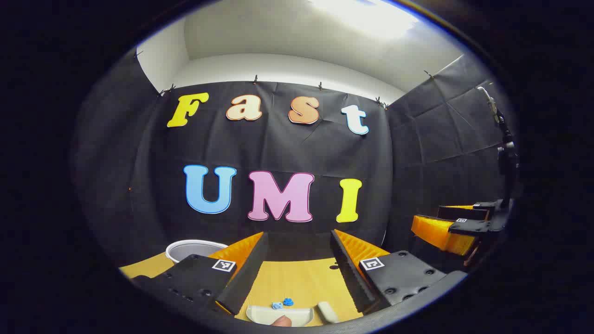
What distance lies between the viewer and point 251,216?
2.055 ft

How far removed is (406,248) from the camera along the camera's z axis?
22.47 inches

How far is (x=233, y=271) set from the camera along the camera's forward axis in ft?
0.239
